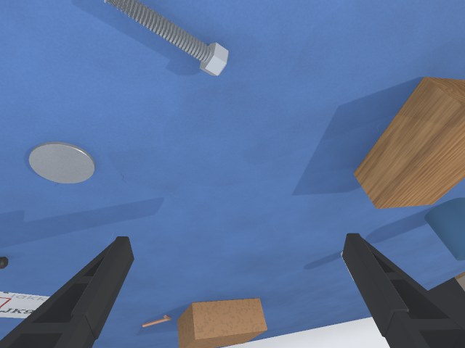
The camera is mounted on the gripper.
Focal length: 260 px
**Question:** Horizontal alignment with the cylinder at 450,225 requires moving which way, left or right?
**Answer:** right

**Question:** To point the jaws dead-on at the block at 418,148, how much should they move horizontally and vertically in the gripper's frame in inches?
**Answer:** right by 3.4 in; up by 1.3 in

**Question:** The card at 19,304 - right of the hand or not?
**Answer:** no

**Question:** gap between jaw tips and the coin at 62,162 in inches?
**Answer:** 3.4 in

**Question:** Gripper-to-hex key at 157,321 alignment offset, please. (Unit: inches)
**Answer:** left by 3.8 in; down by 9.3 in

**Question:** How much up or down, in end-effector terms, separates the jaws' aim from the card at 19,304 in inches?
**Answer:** down by 4.7 in

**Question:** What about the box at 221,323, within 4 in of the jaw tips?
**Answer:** no

